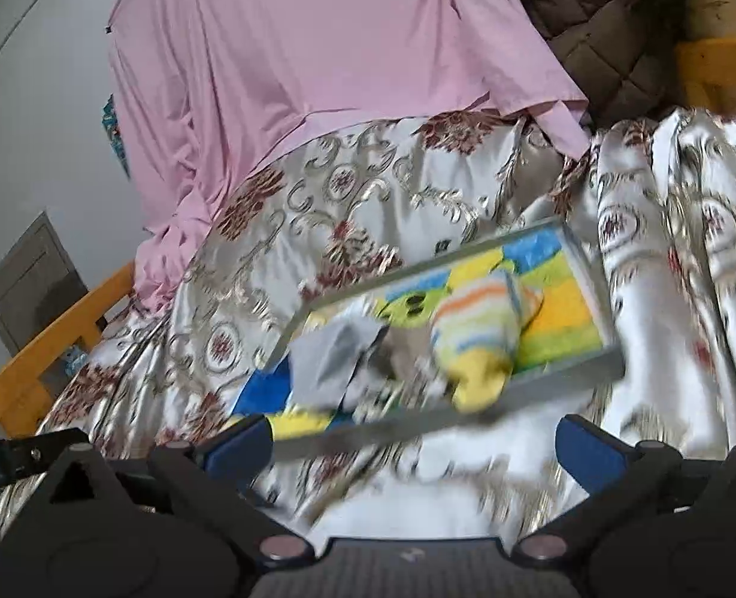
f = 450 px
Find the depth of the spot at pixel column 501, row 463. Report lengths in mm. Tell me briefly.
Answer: Maybe 259 mm.
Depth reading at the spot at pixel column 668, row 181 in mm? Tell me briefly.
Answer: About 339 mm.
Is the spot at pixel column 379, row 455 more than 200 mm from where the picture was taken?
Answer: yep
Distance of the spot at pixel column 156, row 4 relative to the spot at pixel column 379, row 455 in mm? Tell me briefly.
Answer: Straight line: 1234 mm.
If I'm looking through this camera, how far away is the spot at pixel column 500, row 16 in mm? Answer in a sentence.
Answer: The camera is 544 mm from the spot at pixel column 500, row 16.
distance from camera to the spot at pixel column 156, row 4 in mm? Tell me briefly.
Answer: Roughly 905 mm.
